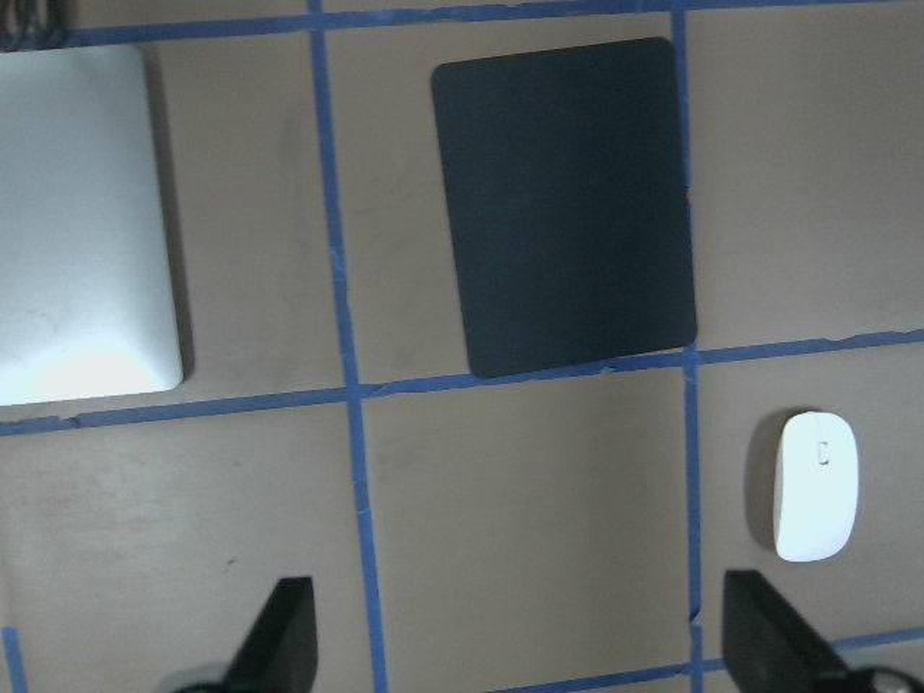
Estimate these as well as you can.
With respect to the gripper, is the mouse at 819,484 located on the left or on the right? right
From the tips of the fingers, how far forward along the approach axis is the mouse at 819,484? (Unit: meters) ~0.299m
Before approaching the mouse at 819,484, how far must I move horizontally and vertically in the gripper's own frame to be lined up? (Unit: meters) 0.233m to the right, 0.071m down
